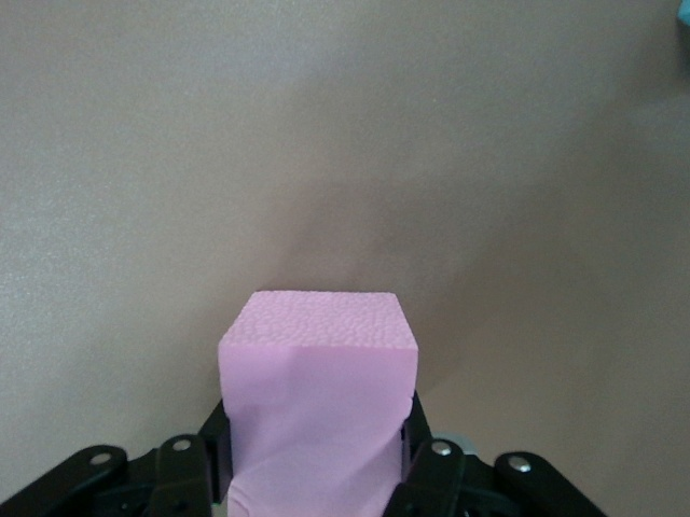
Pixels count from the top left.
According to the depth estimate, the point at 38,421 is 17 centimeters from the camera.
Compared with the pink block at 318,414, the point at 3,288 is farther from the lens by 3 centimeters.
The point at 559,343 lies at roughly 21 centimeters from the camera.
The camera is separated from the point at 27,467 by 17 centimeters.
